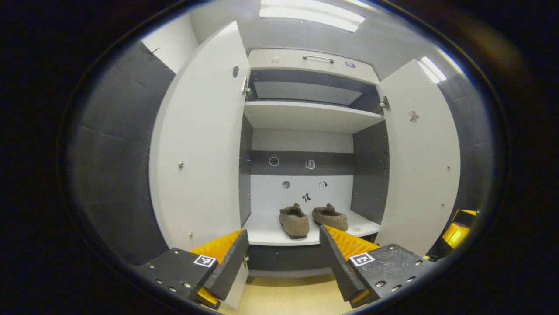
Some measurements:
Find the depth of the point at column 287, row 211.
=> 0.495 m
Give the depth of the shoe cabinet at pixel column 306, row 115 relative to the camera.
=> 0.461 m
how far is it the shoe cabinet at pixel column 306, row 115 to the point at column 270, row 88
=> 0.221 m
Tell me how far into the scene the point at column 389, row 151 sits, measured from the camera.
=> 0.378 m
